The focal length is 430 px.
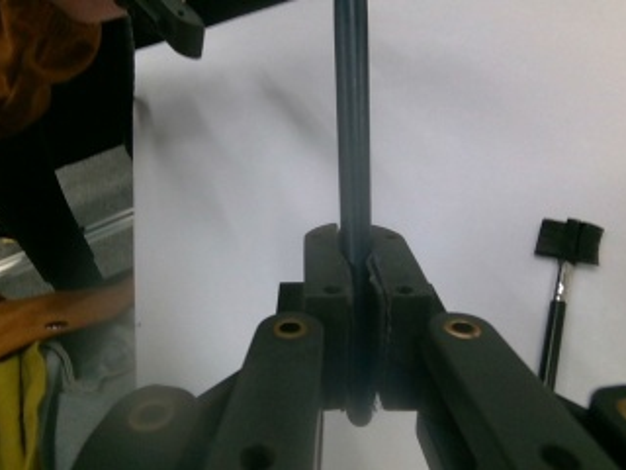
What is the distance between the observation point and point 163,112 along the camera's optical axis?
1.231ft

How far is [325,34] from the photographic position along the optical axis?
41.2 centimetres

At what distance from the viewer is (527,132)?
252 millimetres

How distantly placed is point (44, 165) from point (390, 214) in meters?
0.381

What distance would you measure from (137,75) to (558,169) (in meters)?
0.412

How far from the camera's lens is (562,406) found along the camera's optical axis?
52 millimetres

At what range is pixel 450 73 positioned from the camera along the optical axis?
31.5cm

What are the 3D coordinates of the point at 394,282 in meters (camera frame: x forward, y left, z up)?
(0.079, -0.015, -0.009)

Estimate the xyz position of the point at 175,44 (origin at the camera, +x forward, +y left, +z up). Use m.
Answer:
(0.209, 0.068, 0.095)

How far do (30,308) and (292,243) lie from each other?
9.00 inches

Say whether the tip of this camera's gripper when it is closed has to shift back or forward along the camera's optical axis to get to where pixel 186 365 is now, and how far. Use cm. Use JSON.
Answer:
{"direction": "forward", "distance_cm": 8.1}

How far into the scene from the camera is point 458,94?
29.3cm

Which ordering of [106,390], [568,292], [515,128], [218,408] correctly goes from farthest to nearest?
[106,390]
[515,128]
[568,292]
[218,408]

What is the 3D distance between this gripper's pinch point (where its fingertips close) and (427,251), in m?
0.107

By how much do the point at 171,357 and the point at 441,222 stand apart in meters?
0.148

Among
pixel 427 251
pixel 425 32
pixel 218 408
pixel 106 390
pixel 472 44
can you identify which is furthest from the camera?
pixel 425 32

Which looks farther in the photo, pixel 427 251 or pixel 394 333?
pixel 427 251

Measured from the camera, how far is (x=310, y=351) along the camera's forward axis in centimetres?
6.4

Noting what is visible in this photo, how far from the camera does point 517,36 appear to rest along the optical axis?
1.083 ft

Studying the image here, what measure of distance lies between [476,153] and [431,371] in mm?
208

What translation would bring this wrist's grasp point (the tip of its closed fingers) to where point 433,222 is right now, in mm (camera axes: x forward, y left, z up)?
(107, -54, 13)

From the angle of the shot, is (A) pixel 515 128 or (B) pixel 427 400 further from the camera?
(A) pixel 515 128

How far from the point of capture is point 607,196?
206 millimetres

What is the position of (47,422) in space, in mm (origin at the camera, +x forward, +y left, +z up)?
(243, 153, -108)

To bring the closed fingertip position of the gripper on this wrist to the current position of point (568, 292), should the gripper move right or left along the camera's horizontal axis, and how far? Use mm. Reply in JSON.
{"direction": "right", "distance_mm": 98}

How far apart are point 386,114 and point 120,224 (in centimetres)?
123.1

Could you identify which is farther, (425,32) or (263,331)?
(425,32)
